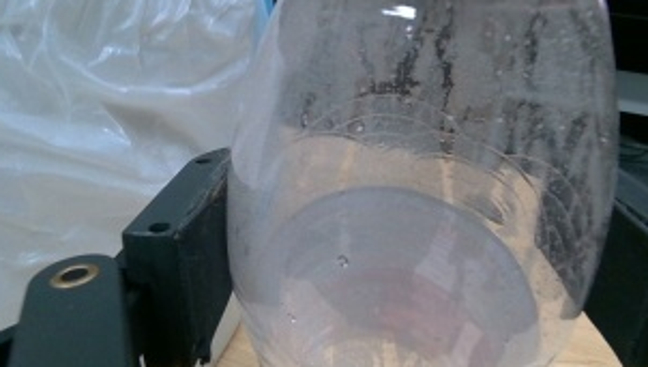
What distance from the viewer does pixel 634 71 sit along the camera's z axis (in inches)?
62.51

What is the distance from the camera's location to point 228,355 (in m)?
0.305

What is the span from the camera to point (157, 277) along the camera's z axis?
7.1cm

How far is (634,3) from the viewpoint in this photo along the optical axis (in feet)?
4.660

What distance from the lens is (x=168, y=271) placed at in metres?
0.070

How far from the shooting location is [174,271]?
7.0cm

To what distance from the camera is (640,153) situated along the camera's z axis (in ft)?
5.860

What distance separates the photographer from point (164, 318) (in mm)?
73

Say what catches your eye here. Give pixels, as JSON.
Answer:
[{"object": "white bag", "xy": [33, 67]}]
